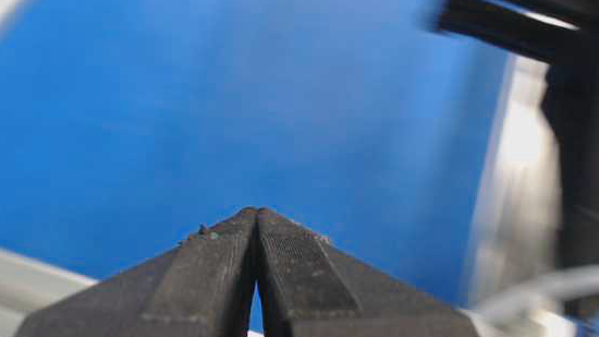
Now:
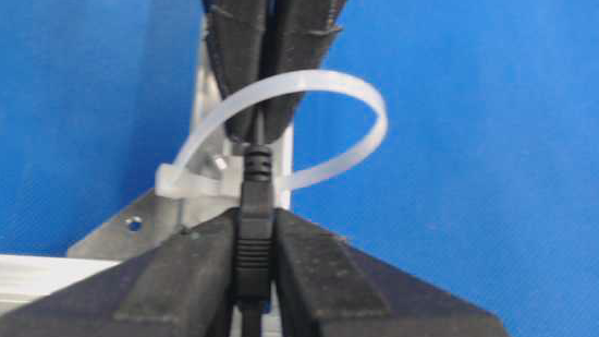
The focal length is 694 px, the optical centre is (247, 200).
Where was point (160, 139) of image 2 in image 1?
[430, 287]
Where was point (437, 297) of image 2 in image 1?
on the gripper
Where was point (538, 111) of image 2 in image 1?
out of view
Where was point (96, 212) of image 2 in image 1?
out of view
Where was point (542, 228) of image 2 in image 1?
out of view
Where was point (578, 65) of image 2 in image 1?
out of view
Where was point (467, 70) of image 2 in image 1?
out of view
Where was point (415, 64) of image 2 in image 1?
out of view
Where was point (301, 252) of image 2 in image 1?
on the gripper
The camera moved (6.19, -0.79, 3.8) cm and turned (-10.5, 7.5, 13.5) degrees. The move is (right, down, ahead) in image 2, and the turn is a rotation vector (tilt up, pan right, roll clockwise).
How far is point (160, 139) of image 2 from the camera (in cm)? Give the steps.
Same point in image 1: (430, 287)
Lens distortion: small
With the camera's turn undone = (430, 287) rotated by (10.5, -7.5, -13.5) degrees = (336, 126)
Parallax in x = 336 - 160 = 176 px
Pixels from centre = 336 - 247 = 89 px
Depth = (focal length * move right - pixels from centre * move ahead) / parallax = (694 * 6.19 - 89 * 3.8) / 176 = (4295.86 - 338.2) / 176 = 3957.66 / 176 = 22.5 cm
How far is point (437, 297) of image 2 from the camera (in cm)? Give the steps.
Same point in image 1: it moves with the camera, so can't triangulate
Depth by eye ~ 8.3 cm
